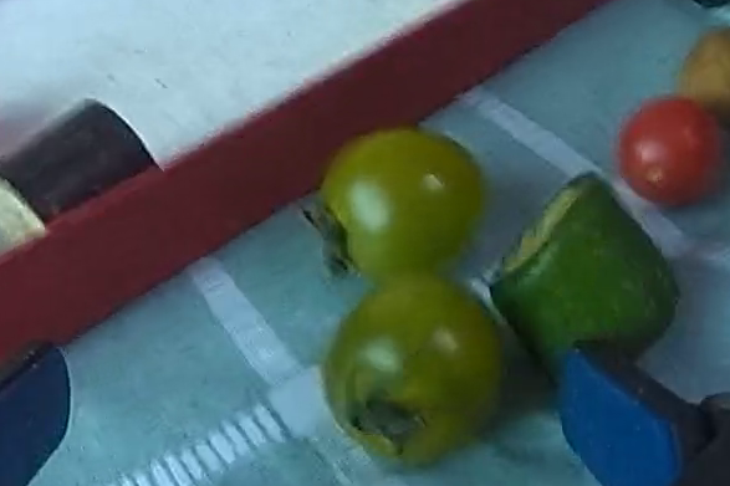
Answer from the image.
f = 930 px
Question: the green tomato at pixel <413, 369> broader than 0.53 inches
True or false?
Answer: true

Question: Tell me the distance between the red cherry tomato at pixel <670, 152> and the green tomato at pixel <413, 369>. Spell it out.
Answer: three inches

